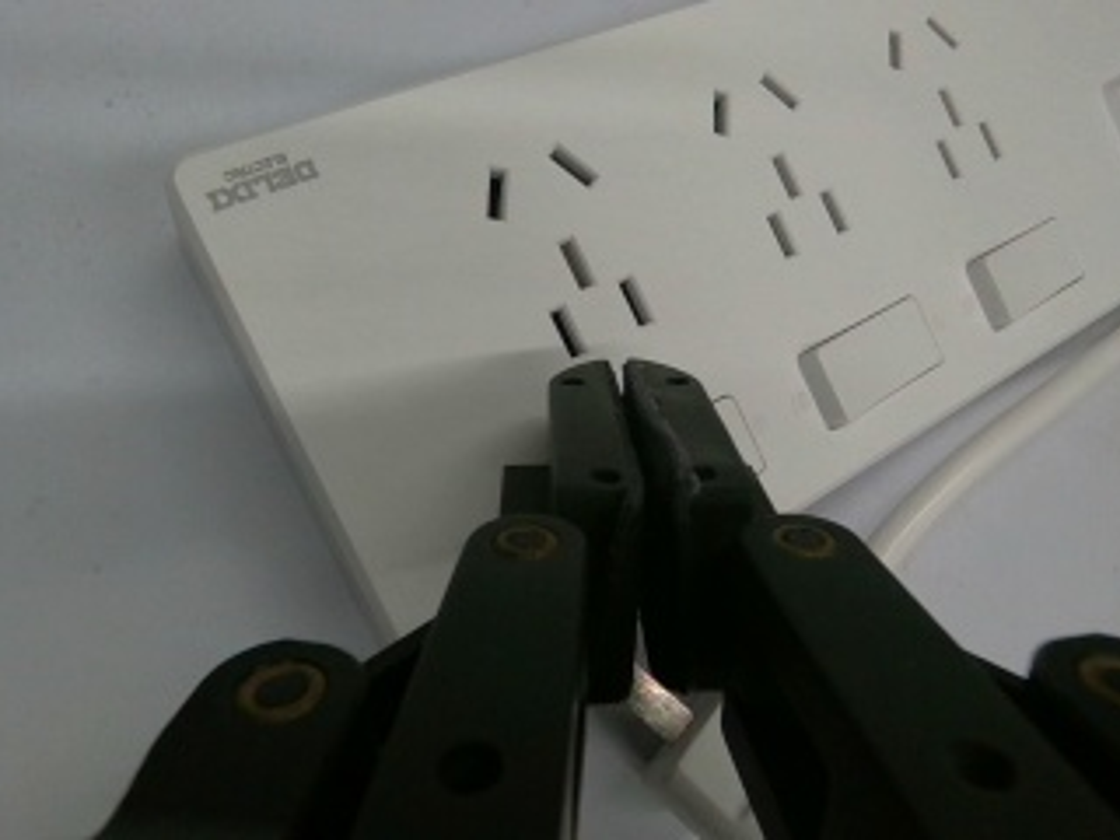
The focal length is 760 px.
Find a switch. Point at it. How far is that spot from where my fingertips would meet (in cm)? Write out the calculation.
Where the fingertips would meet: pixel (635, 434), depth ≈ 11.2 cm
Switch: pixel (873, 358), depth ≈ 13.3 cm
Ahead = object depth - fingertip depth = 13.3 - 11.2 = 2.1 cm
Right of the fingertips ≈ 4.4 cm
Down from the fingertips ≈ -1.3 cm
Distance = √(ahead² + right² + down²) = √(2.1² + 4.4² + (-1.3)²) = 5.0 cm
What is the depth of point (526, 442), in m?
0.109
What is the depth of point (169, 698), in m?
0.114
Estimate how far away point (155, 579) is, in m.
0.115
